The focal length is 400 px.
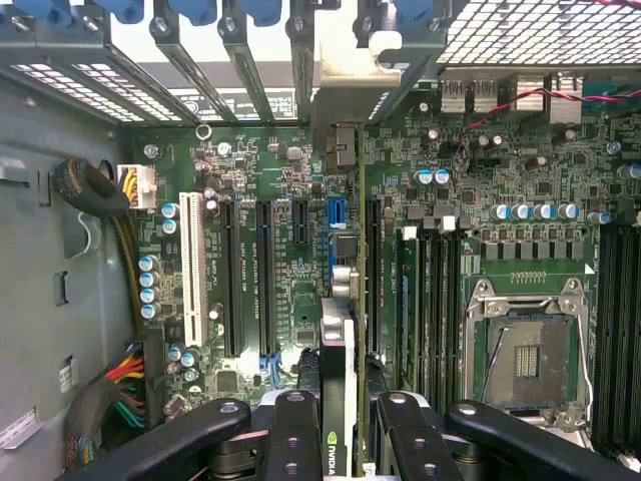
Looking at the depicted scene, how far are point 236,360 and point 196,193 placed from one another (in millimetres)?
100

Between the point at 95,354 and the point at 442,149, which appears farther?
the point at 442,149

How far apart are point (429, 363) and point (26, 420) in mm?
199

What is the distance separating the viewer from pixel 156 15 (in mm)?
114

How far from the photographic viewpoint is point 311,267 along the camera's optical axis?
232 mm

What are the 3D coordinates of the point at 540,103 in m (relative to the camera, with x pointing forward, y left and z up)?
(0.201, -0.113, 0.073)

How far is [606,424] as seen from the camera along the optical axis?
243mm

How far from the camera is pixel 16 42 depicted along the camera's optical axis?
0.115 m

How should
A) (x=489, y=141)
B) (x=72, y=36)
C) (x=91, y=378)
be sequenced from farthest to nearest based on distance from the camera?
(x=489, y=141), (x=91, y=378), (x=72, y=36)

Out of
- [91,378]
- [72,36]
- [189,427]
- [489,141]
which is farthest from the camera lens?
[489,141]

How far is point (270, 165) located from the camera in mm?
227

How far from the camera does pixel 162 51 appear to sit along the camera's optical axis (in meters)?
0.123

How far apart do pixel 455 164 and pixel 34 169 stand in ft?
0.679

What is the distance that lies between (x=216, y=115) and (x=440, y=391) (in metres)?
0.205

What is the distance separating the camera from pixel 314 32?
11.9 centimetres

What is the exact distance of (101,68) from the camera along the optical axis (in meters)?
0.134

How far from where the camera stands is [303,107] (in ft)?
0.647

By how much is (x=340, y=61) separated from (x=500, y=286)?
177mm

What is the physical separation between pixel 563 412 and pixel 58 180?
11.81 inches

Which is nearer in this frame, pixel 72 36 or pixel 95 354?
pixel 72 36

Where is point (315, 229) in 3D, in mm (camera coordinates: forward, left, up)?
(230, 2, 9)

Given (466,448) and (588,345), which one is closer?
(466,448)

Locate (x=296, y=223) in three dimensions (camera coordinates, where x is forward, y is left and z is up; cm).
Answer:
(22.2, 1.3, 1.2)
